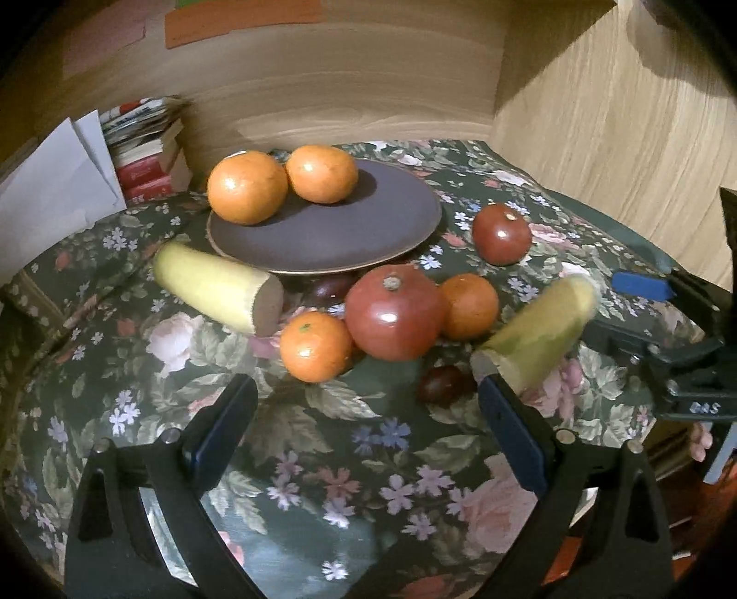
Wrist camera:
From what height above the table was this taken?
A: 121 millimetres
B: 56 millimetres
A
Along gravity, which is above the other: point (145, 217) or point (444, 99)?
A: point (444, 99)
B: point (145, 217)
A
